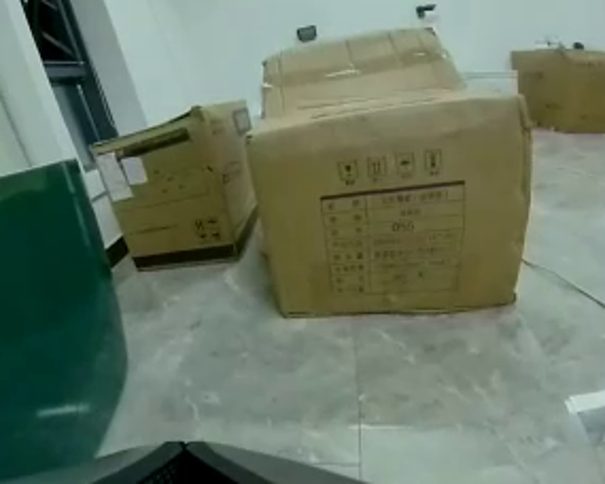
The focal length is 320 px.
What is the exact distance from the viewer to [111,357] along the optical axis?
546 mm

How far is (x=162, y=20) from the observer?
2.160 meters

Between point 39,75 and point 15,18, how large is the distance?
0.267 meters

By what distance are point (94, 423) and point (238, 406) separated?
279mm

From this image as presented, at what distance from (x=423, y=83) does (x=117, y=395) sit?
1067 millimetres

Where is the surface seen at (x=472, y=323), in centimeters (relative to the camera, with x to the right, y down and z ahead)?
(37.7, 16.5, 70.3)

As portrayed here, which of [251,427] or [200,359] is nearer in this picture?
[251,427]

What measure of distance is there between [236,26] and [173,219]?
2.467 metres

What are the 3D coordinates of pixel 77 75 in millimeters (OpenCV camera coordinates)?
(-1234, -1052, 1518)

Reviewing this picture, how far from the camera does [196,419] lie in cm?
52.7

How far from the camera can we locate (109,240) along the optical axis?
1287mm

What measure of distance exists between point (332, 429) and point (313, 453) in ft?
0.176

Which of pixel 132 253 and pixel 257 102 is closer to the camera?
pixel 132 253

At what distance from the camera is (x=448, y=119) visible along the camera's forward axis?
1.902 ft

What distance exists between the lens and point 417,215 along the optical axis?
0.650 metres

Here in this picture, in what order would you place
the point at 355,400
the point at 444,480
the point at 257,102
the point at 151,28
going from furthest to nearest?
the point at 257,102 > the point at 151,28 > the point at 355,400 > the point at 444,480

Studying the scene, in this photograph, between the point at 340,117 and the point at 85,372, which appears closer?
the point at 85,372

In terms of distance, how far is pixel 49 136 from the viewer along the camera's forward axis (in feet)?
3.308

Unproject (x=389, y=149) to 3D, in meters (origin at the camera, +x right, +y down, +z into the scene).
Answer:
(0.159, -0.165, 0.605)

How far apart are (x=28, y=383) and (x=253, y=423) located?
0.383 metres

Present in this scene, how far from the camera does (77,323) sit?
43.5 cm

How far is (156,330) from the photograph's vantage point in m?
0.802

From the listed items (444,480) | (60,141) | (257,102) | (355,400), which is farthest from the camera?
(257,102)
